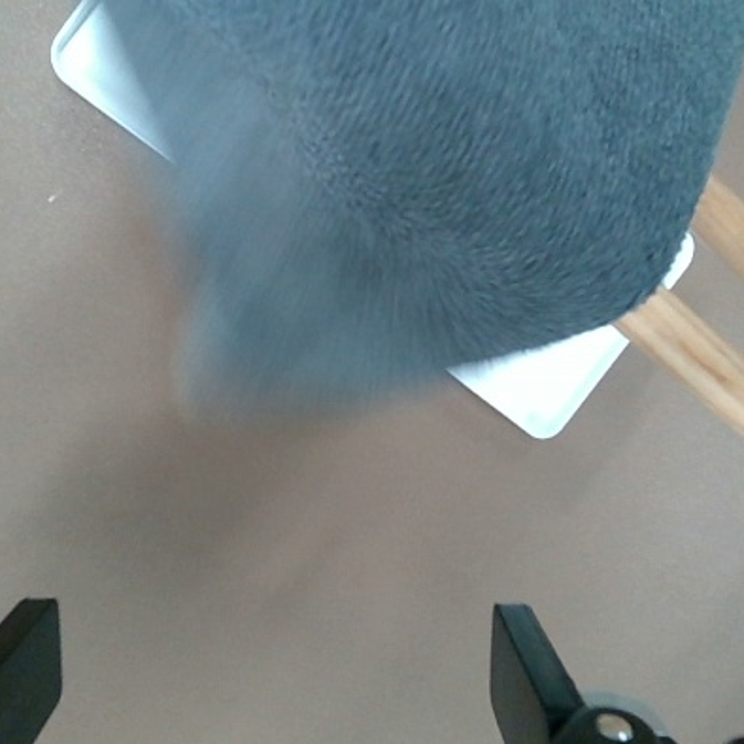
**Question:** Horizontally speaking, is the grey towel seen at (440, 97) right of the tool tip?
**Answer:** Yes.

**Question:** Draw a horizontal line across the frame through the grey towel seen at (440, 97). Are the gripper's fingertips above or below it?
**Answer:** Below.

